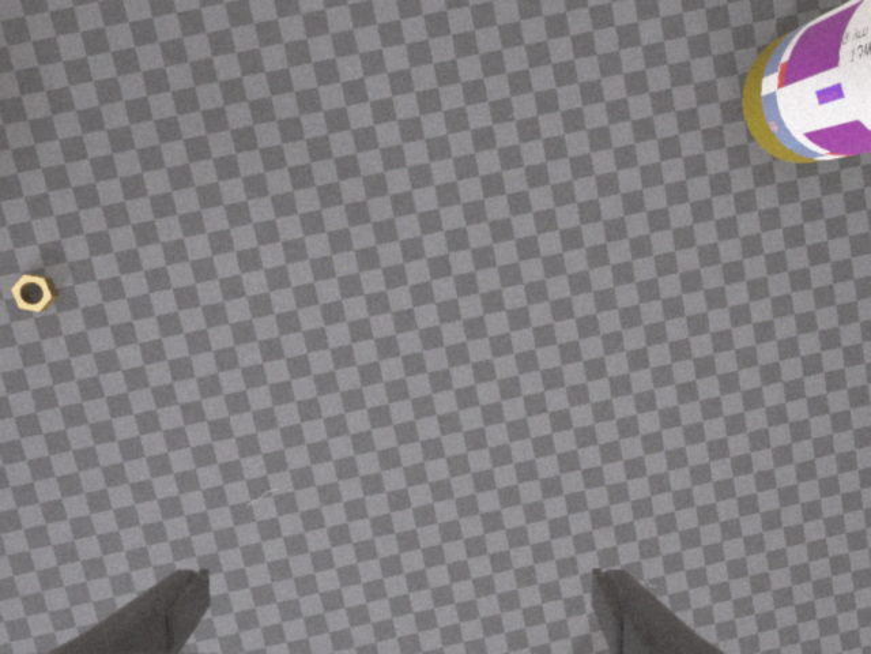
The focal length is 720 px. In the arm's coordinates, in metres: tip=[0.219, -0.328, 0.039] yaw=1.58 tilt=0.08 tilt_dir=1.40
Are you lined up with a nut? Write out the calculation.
Nut: pixel (25, 297)
Going straight down, the gripper lands at: (395, 426)
Offset right in the image ≈ -0.141 m
Offset up in the image ≈ 0.055 m
Image right, in the arm's axes = (cos(yaw), sin(yaw)) = (cos(1.58), sin(1.58)) = (-0.009, 1.000)
Image up, in the arm's axes = (-sin(yaw), cos(yaw)) = (-1.000, -0.009)
Move = offset right * image right + offset up * image up = -0.141 * (-0.009, 1.000) + 0.055 * (-1.000, -0.009) = (-0.054, -0.141) m
Goal = tip + move = (0.219, -0.328) + (-0.054, -0.141) = (0.165, -0.469) m
Distance to move = sqrt((-0.054)^2 + (-0.141)^2) = 0.151 m
Lined up (within 0.02 m)? 0.151 >= 0.02, so no
